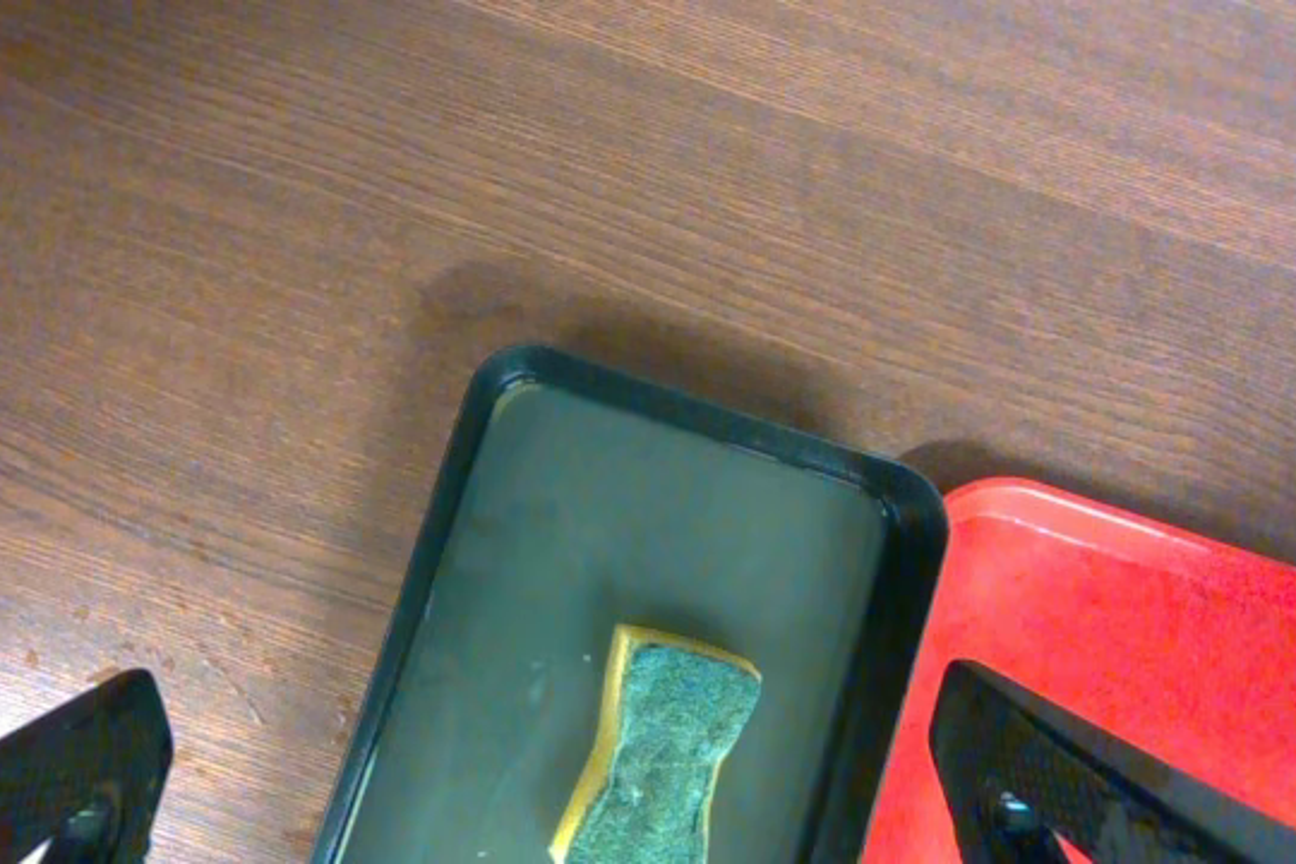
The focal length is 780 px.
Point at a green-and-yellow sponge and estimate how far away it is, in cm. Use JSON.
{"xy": [673, 757], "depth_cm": 28.8}
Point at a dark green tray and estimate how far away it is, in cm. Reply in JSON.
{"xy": [555, 481], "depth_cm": 32.5}
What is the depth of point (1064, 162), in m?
0.359
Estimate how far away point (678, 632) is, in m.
0.320
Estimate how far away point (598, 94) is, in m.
0.353
